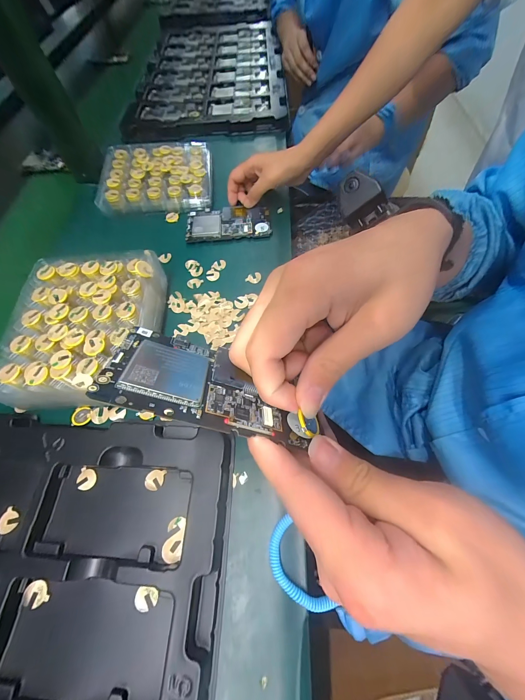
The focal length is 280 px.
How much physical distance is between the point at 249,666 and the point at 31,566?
188 mm

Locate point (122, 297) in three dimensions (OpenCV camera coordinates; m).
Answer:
(-0.153, -0.058, 0.304)

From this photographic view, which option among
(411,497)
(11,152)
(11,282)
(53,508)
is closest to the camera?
(411,497)

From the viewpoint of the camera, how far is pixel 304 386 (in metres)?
0.158

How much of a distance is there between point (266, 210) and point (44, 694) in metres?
0.539

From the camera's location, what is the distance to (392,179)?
76.5 cm

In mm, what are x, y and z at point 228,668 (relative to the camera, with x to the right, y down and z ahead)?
(-25, 235, 204)

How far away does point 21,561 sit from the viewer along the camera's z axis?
22.5 cm

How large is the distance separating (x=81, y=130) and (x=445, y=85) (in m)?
0.639

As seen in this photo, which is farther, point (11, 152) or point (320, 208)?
point (11, 152)

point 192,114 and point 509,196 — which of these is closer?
point 509,196

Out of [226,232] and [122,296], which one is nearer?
[122,296]

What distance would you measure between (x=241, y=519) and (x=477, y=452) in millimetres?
227

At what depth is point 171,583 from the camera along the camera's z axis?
0.212 m

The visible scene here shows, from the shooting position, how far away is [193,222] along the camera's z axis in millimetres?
417

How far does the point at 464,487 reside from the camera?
25.5cm

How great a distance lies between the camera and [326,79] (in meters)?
0.636

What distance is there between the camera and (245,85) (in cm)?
61.6

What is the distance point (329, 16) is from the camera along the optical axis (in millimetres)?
542

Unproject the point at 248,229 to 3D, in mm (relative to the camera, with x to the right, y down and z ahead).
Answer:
(-21, -178, 410)

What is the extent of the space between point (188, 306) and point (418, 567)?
324 mm

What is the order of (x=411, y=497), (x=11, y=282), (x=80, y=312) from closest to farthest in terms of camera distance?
(x=411, y=497)
(x=80, y=312)
(x=11, y=282)

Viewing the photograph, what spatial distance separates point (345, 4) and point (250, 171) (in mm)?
440
